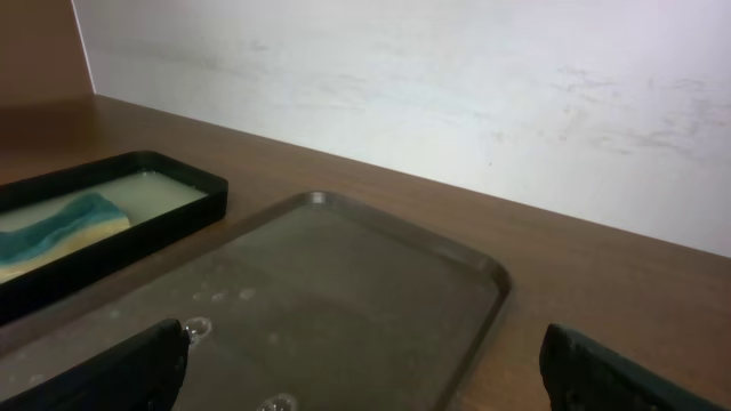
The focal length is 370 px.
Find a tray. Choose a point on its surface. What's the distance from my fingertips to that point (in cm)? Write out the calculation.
Where the fingertips would meet: at (361, 340), depth ≈ 9.5 cm
Tray: at (366, 389), depth ≈ 27.9 cm
Forward = object depth - fingertip depth = 27.9 - 9.5 = 18.4 cm
Right of the fingertips ≈ 0.3 cm
Down from the fingertips ≈ 10.6 cm
Straight-line distance = √(forward² + right² + down²) = √(18.4² + 0.3² + 10.6²) = 21.2 cm
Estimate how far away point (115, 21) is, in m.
0.849
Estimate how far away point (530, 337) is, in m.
0.340
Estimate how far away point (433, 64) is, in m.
0.581
